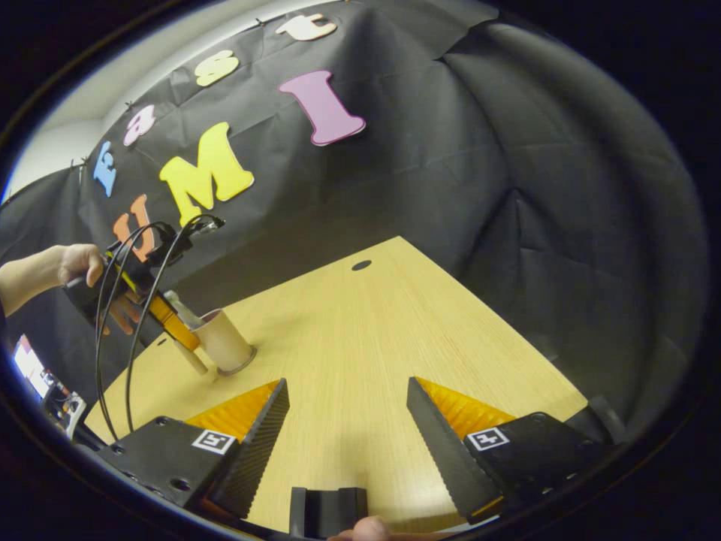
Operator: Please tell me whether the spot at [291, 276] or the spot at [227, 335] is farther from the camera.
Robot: The spot at [291, 276]
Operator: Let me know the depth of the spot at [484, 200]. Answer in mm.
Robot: About 574 millimeters
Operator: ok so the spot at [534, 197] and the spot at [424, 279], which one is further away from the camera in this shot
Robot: The spot at [534, 197]
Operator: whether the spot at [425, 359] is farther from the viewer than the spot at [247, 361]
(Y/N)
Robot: N
